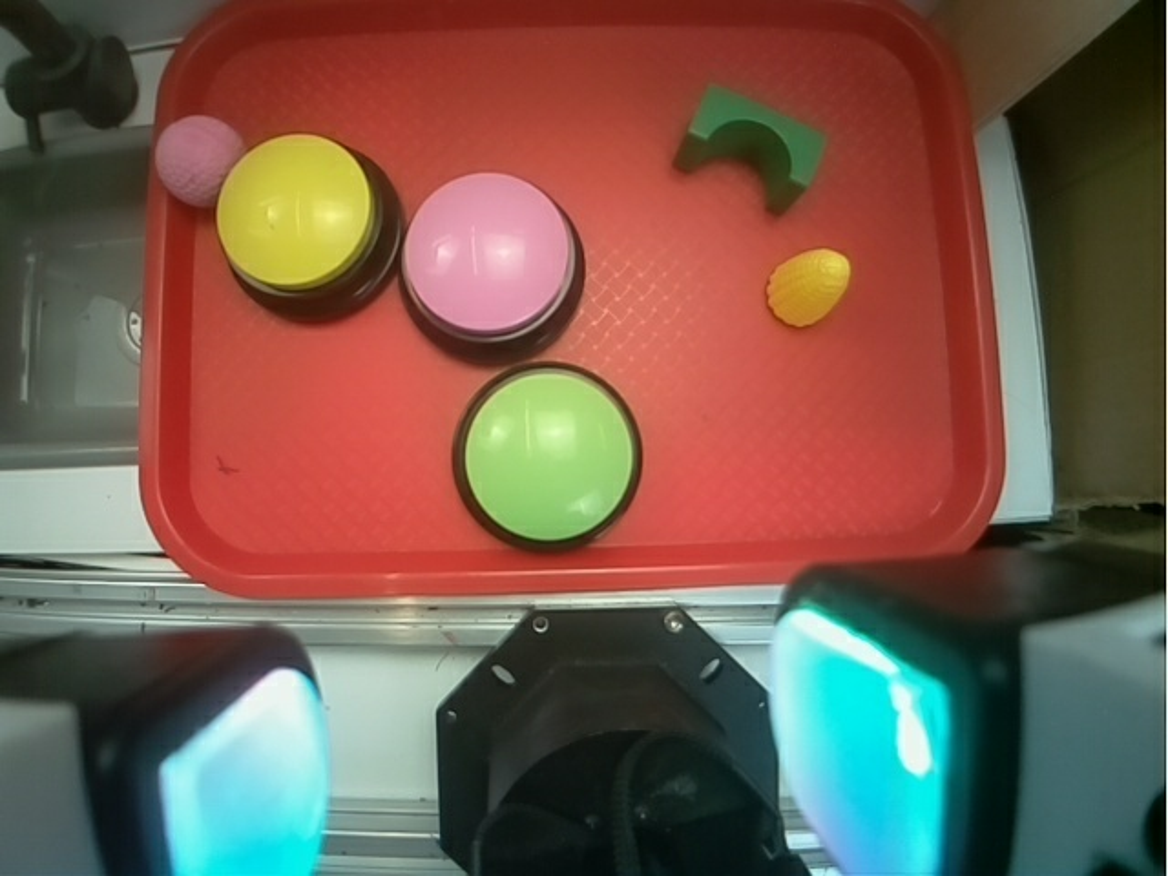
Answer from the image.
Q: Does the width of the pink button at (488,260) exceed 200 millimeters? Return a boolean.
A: False
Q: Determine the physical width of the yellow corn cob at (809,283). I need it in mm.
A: Approx. 41 millimeters.
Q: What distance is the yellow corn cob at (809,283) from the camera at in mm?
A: Approx. 289 millimeters.
